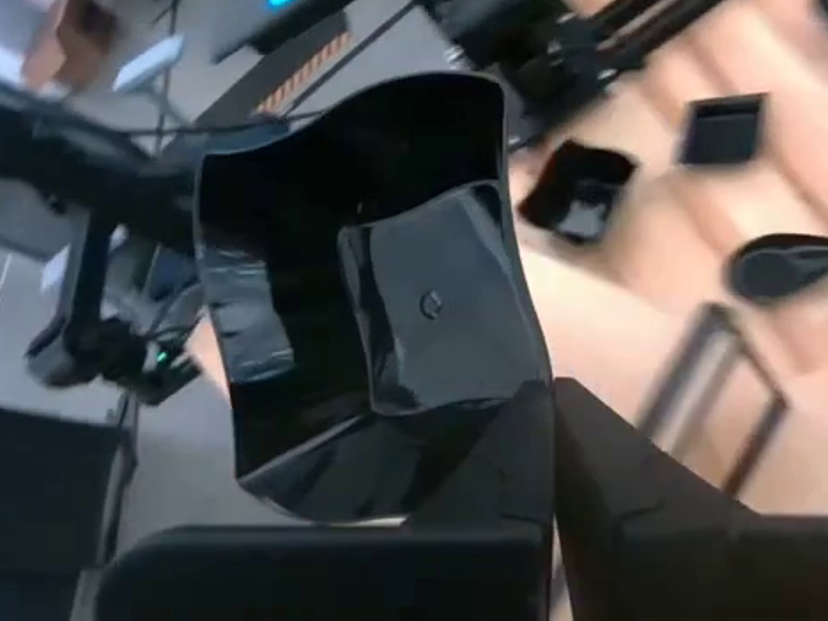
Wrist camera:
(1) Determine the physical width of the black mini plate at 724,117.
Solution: 57 mm
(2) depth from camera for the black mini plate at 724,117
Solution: 457 mm
